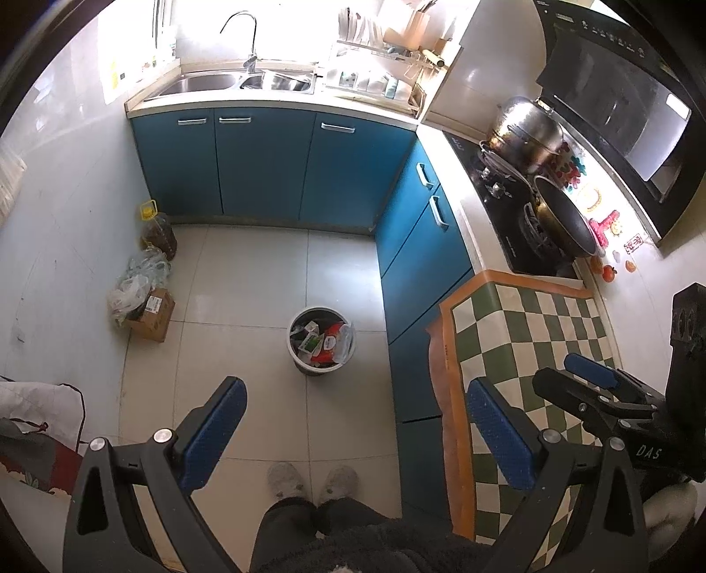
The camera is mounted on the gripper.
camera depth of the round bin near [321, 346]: 98.6 centimetres.
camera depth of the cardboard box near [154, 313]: 87.8 centimetres.
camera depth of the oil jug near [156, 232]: 99.7 centimetres.
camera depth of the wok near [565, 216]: 70.5 centimetres.
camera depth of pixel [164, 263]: 102.9 centimetres.
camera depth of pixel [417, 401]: 86.4 centimetres.
